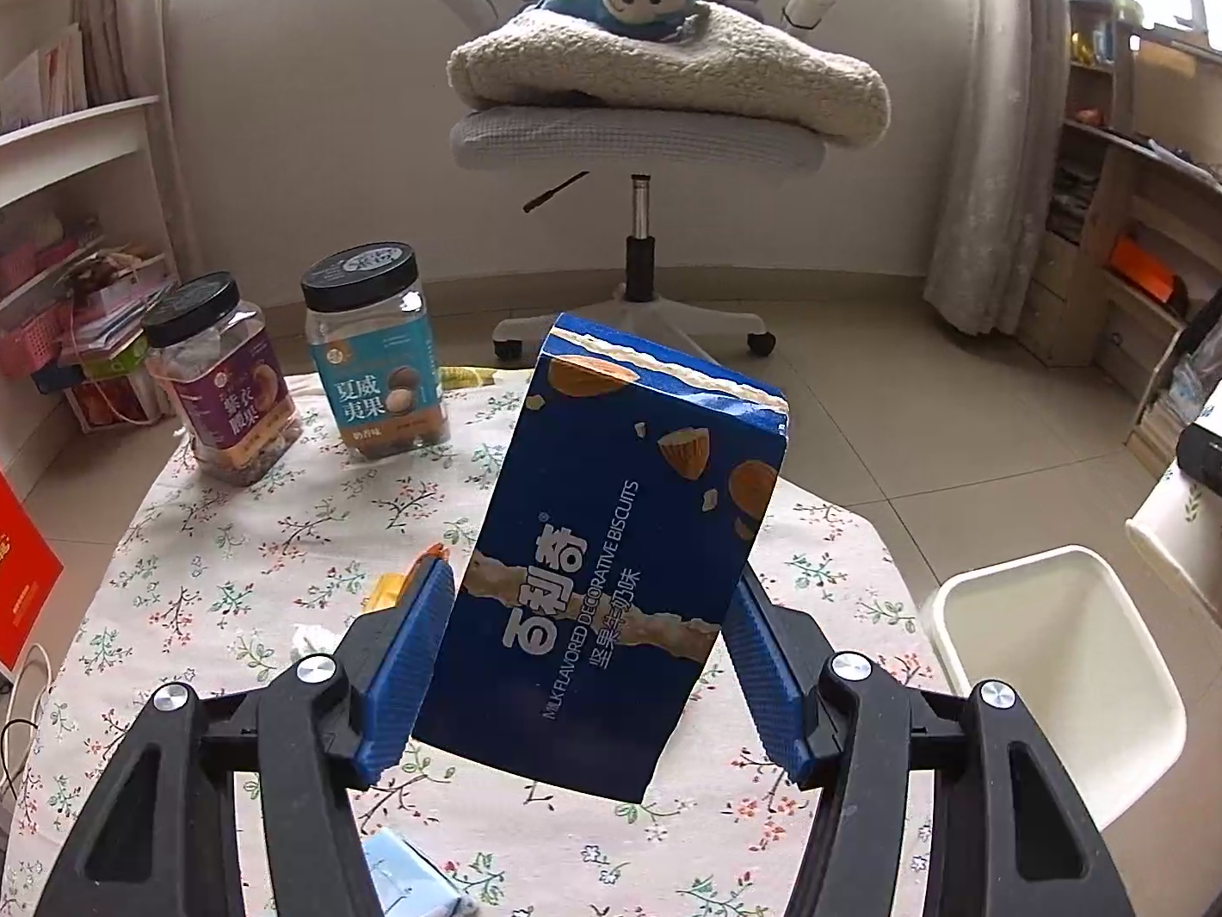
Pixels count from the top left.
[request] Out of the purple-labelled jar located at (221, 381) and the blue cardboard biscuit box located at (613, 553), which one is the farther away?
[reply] purple-labelled jar
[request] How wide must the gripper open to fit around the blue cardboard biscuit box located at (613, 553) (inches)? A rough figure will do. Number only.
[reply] 2
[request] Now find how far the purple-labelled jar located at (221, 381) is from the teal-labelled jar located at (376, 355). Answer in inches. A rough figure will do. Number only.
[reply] 5
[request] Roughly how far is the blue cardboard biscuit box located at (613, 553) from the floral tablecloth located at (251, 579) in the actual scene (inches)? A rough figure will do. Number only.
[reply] 13
